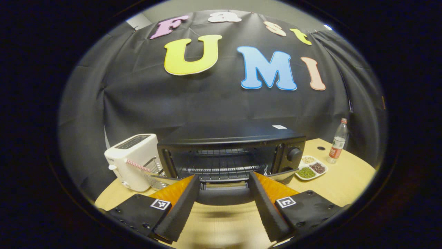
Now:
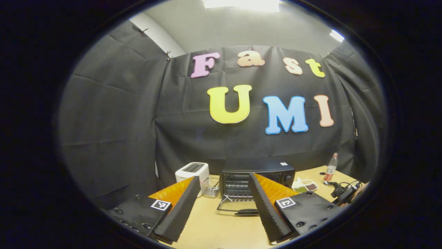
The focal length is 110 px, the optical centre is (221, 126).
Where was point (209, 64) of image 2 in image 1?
[174, 25]
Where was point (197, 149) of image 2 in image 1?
[147, 117]
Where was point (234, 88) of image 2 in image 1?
[200, 38]
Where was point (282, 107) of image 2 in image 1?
[262, 58]
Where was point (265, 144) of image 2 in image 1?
[241, 102]
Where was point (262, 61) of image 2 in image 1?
[238, 19]
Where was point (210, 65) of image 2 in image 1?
[175, 25]
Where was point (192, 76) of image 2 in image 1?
[151, 37]
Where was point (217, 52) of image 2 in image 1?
[187, 15]
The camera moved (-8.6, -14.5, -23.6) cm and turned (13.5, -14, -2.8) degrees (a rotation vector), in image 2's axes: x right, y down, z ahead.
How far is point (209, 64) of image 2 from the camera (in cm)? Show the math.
Same point in image 1: (174, 25)
Lens distortion: too large to triangulate
Depth by eye ≈ 100.0 cm
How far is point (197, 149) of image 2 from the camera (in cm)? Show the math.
Same point in image 1: (147, 117)
Lens distortion: too large to triangulate
Depth by eye ≈ 83.2 cm
